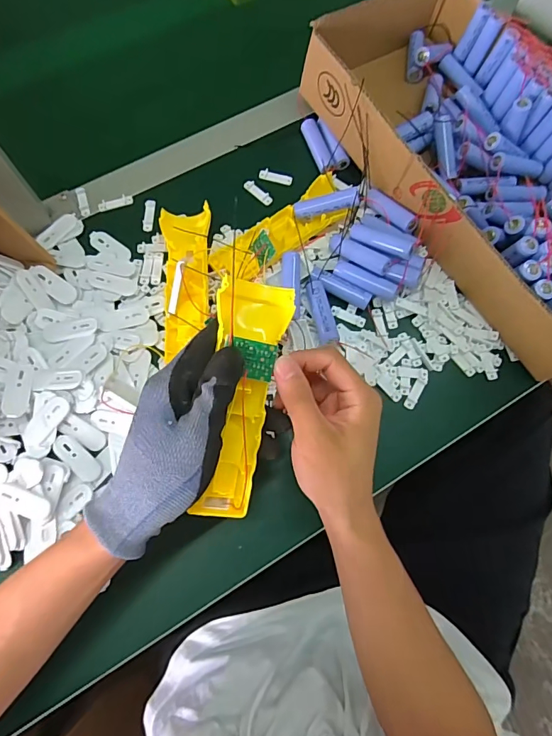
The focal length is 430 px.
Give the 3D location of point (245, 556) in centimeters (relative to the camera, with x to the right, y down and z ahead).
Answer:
(-2.7, 16.7, 38.5)

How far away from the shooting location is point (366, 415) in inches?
11.73

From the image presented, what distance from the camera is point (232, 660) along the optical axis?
436mm

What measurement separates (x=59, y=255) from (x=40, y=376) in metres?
0.14

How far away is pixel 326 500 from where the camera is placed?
29.3 cm

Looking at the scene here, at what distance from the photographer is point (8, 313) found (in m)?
0.39

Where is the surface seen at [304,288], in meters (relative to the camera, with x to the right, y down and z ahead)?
(0.028, -0.080, 0.438)

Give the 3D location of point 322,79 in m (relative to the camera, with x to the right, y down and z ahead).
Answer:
(0.047, -0.293, 0.439)

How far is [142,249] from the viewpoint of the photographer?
17.73 inches

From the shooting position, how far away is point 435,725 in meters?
0.33

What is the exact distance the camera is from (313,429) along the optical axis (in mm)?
284

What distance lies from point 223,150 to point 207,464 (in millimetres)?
379

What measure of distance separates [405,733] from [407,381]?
0.29 m

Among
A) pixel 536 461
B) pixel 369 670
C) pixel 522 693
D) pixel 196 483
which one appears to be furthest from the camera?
pixel 522 693

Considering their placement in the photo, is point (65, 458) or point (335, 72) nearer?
point (65, 458)

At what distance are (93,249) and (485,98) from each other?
0.46 m

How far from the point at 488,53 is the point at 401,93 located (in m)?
0.10

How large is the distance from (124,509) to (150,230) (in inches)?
12.15

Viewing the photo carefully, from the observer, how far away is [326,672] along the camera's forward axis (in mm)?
424

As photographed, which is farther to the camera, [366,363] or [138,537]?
[366,363]

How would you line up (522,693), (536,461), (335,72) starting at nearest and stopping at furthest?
(335,72), (536,461), (522,693)

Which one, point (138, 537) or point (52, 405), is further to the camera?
point (52, 405)

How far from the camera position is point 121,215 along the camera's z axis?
0.46 meters
